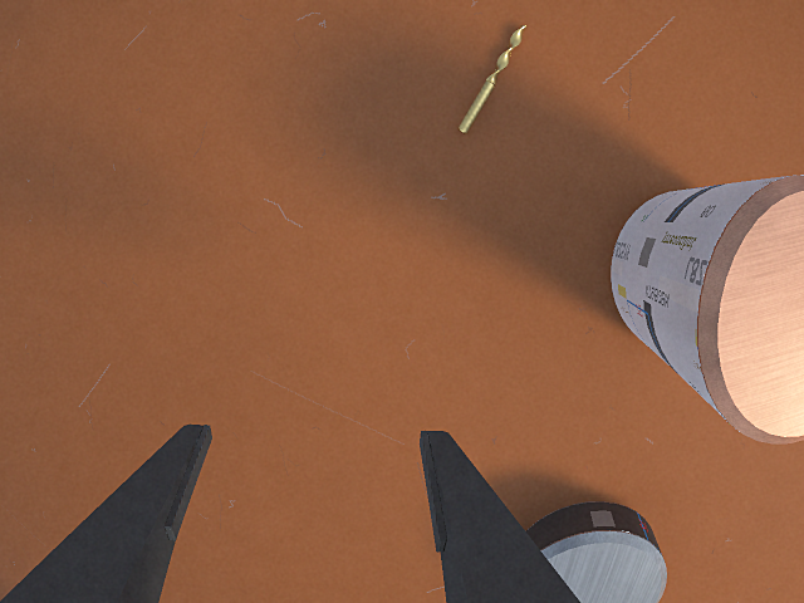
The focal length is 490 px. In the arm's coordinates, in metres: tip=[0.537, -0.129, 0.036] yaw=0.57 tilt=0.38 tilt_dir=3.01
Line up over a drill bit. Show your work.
Drill bit: pixel (490, 83)
Where the gripper would land: (391, 346)
Error right in the image ≈ 0.045 m
Error up in the image ≈ 0.124 m
Image right, in the arm's axes = (cos(yaw), sin(yaw)) = (cos(0.57), sin(0.57)) = (0.842, 0.540)
Image up, in the arm's axes = (-sin(yaw), cos(yaw)) = (-0.540, 0.842)
Move = error right × image right + error up × image up = 0.045 × (0.842, 0.540) + 0.124 × (-0.540, 0.842) = (-0.029, 0.129) m
New position = tip + move = (0.537, -0.129) + (-0.029, 0.129) = (0.508, 0.000) m
Length of the move = √((-0.029)² + 0.129²) = 0.132 m
Lined up to begin with (within 0.02 m)? 0.132 ≥ 0.02, so no
